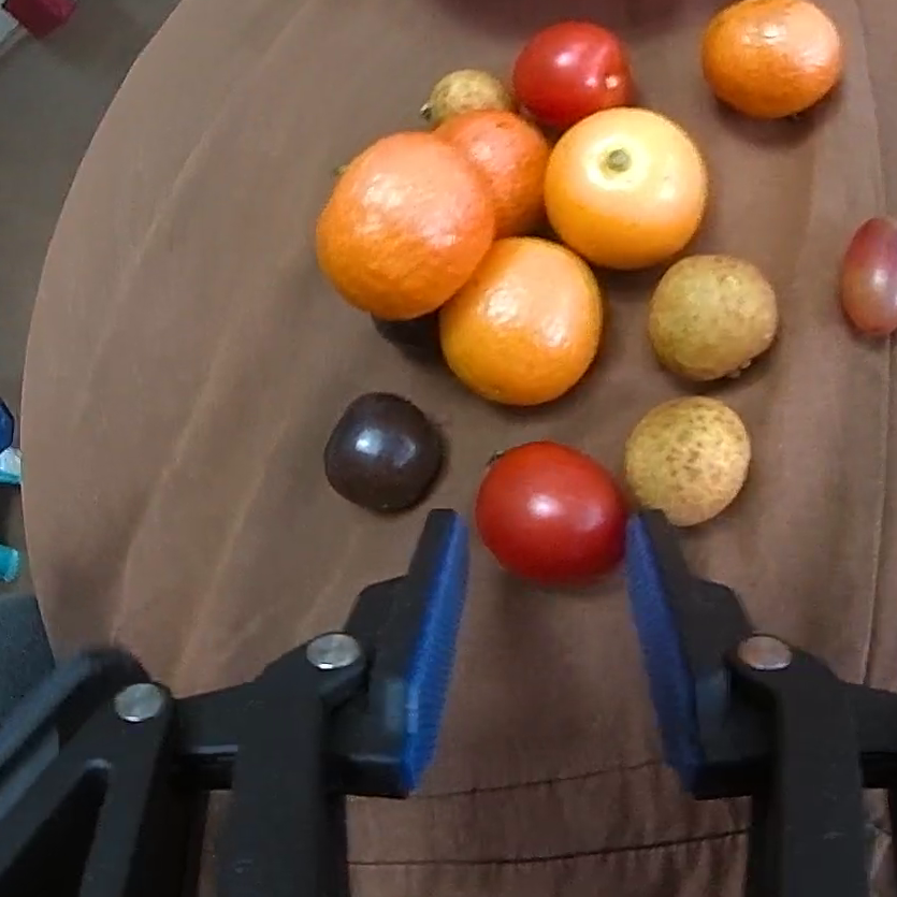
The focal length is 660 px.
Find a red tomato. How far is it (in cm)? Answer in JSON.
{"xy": [548, 510], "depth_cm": 12.7}
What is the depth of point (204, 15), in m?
0.324
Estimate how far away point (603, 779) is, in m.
0.131
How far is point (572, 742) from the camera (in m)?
0.137
